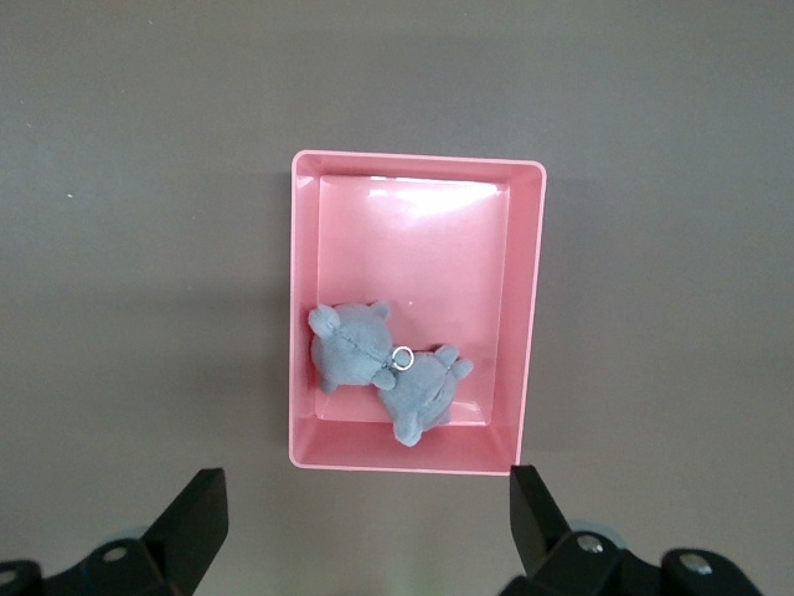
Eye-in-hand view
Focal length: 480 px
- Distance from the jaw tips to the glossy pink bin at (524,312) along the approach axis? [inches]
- ~13.3 inches
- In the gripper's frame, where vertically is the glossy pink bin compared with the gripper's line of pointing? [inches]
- up: 0.3 inches
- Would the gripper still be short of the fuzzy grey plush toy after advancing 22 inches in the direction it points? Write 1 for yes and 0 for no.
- 0
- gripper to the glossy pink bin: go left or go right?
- right
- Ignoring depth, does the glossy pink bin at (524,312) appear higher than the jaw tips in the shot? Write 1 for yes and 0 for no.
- 1
